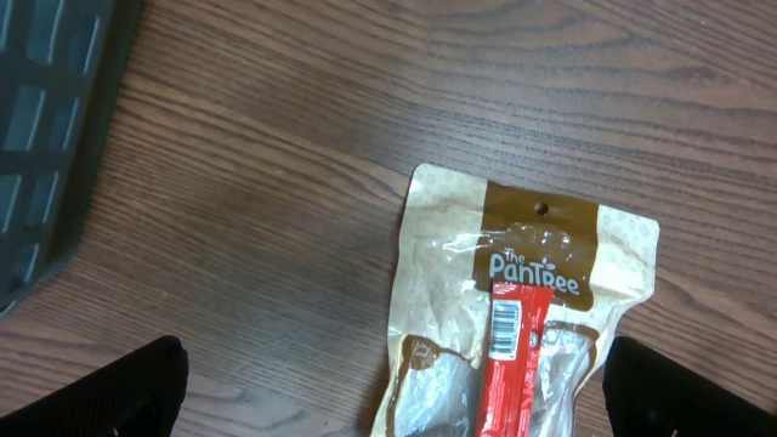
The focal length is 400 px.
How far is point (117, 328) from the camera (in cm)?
24.1
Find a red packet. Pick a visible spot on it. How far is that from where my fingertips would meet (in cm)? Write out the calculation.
Where the fingertips would meet: pixel (385, 358), depth ≈ 9.5 cm
Red packet: pixel (519, 301), depth ≈ 21.3 cm
Ahead = object depth - fingertip depth = 21.3 - 9.5 = 11.8 cm
Right of the fingertips ≈ 7.1 cm
Down from the fingertips ≈ 1.1 cm
Total distance = √(ahead² + right² + down²) = √(11.8² + 7.1² + 1.1²) = 13.8 cm
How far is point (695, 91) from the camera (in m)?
0.23
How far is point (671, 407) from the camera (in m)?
0.07
